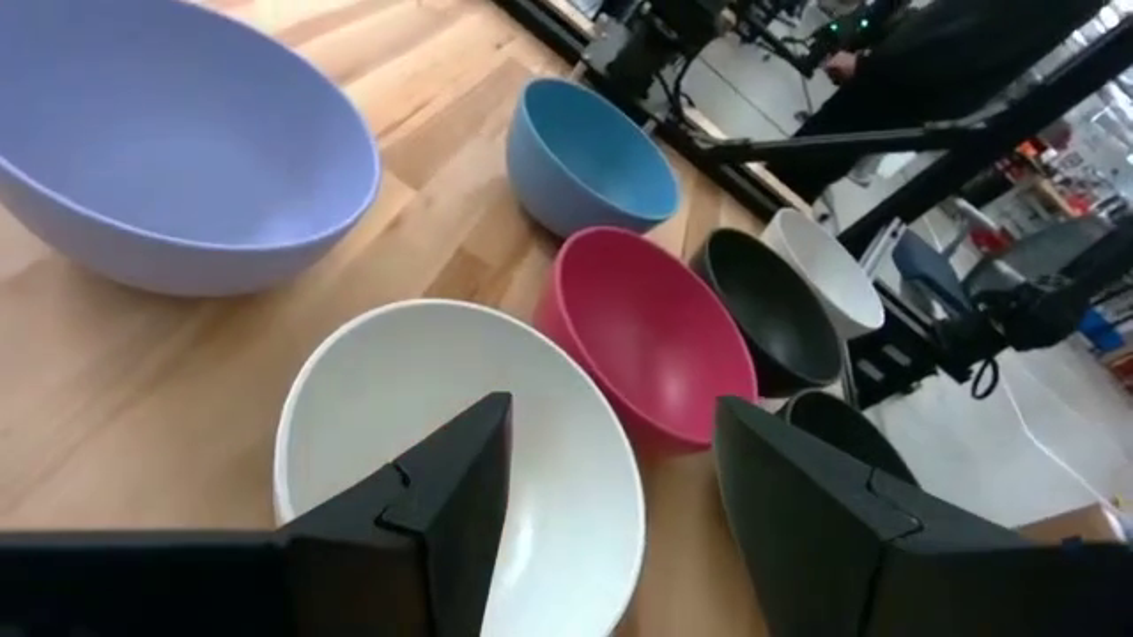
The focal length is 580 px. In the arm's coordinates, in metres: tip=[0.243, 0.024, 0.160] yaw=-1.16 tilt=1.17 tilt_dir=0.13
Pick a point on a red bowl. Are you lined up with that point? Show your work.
Red bowl: at (631, 312)
Going straight down, the gripper lands at: (341, 634)
Offset right in the image ≈ 0.142 m
Offset up in the image ≈ 0.226 m
Image right, in the arm's axes = (cos(yaw), sin(yaw)) = (cos(-1.16), sin(-1.16)) = (0.399, -0.917)
Image up, in the arm's axes = (-sin(yaw), cos(yaw)) = (0.917, 0.399)
Move = offset right × image right + offset up × image up = 0.142 × (0.399, -0.917) + 0.226 × (0.917, 0.399) = (0.264, -0.040) m
Target = tip + move = (0.243, 0.024) + (0.264, -0.040) = (0.507, -0.016) m
Length of the move = √(0.264² + (-0.040)²) = 0.267 m
Lined up (within 0.02 m)? 0.267 ≥ 0.02, so no
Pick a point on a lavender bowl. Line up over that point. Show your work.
Lavender bowl: at (190, 170)
Going straight down, the gripper lands at: (341, 634)
Offset right in the image ≈ -0.136 m
Offset up in the image ≈ 0.199 m
Image right, in the arm's axes = (cos(yaw), sin(yaw)) = (cos(-1.16), sin(-1.16)) = (0.399, -0.917)
Image up, in the arm's axes = (-sin(yaw), cos(yaw)) = (0.917, 0.399)
Move = offset right × image right + offset up × image up = -0.136 × (0.399, -0.917) + 0.199 × (0.917, 0.399) = (0.128, 0.204) m
Target = tip + move = (0.243, 0.024) + (0.128, 0.204) = (0.371, 0.228) m
Length of the move = √(0.128² + 0.204²) = 0.241 m
Already lined up (within 0.02 m)? 0.241 ≥ 0.02, so no
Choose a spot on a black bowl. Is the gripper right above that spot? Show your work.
Black bowl: at (765, 292)
Going straight down, the gripper lands at: (341, 634)
Offset right in the image ≈ 0.291 m
Offset up in the image ≈ 0.313 m
Image right, in the arm's axes = (cos(yaw), sin(yaw)) = (cos(-1.16), sin(-1.16)) = (0.399, -0.917)
Image up, in the arm's axes = (-sin(yaw), cos(yaw)) = (0.917, 0.399)
Move = offset right × image right + offset up × image up = 0.291 × (0.399, -0.917) + 0.313 × (0.917, 0.399) = (0.403, -0.142) m
Target = tip + move = (0.243, 0.024) + (0.403, -0.142) = (0.646, -0.118) m
Length of the move = √(0.403² + (-0.142)²) = 0.427 m
Lined up (within 0.02 m)? 0.427 ≥ 0.02, so no
